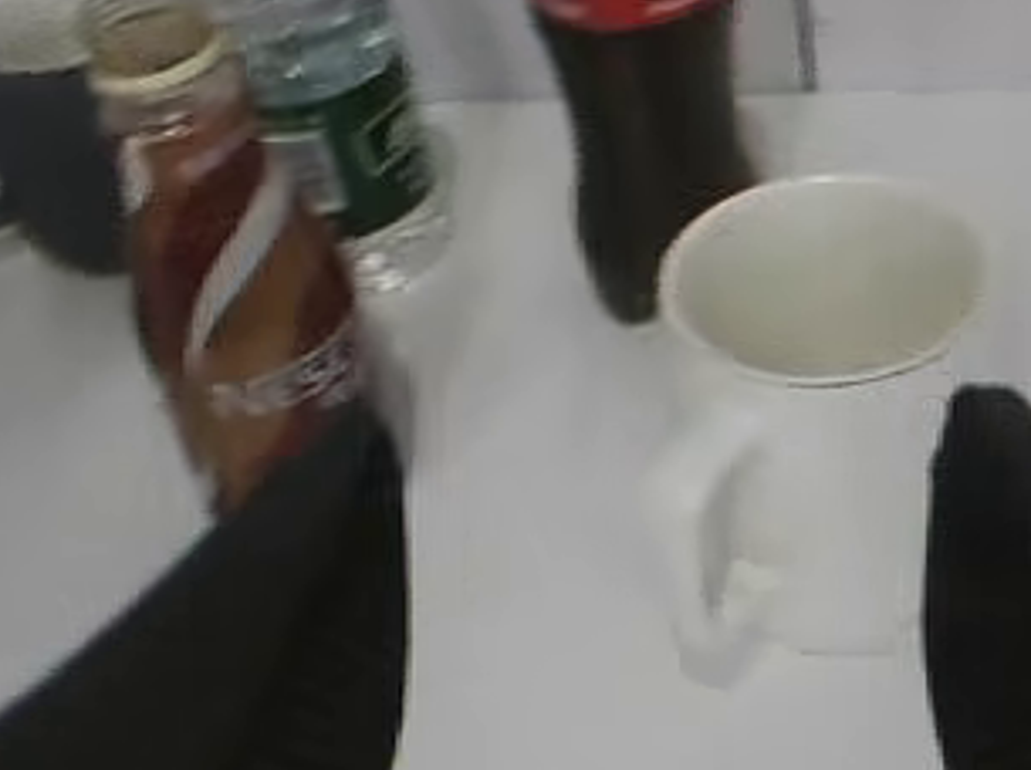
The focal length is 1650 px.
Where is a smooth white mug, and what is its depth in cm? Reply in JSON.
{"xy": [816, 410], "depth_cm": 36.4}
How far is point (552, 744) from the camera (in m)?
0.390
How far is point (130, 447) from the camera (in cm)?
50.8
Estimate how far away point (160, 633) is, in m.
0.086
